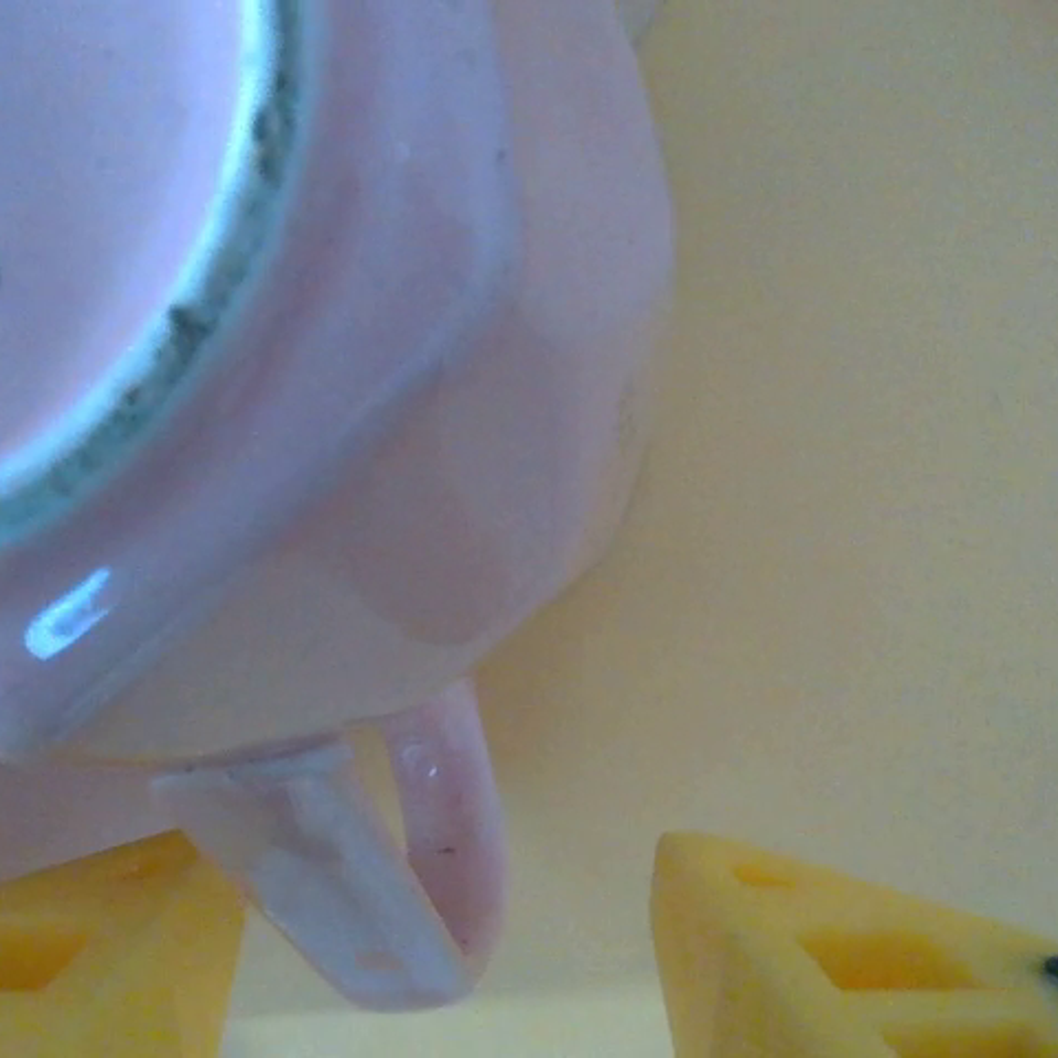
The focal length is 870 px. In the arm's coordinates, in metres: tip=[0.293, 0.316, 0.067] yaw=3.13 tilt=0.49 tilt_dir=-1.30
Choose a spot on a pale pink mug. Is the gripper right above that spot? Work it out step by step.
Pale pink mug: at (195, 342)
Spot straight below the gripper: (448, 871)
Error right in the picture ≈ -0.002 m
Error up in the picture ≈ 0.042 m
Picture right, in the arm's axes = (cos(yaw), sin(yaw)) = (cos(3.13), sin(3.13)) = (-1.000, 0.012)
Picture up, in the arm's axes = (-sin(yaw), cos(yaw)) = (-0.012, -1.000)
Move = error right × picture right + error up × picture up = -0.002 × (-1.000, 0.012) + 0.042 × (-0.012, -1.000) = (0.001, -0.042) m
New position = tip + move = (0.293, 0.316) + (0.001, -0.042) = (0.294, 0.274) m
Length of the move = √(0.001² + (-0.042)²) = 0.042 m
Lined up (within 0.02 m)? 0.042 ≥ 0.02, so no
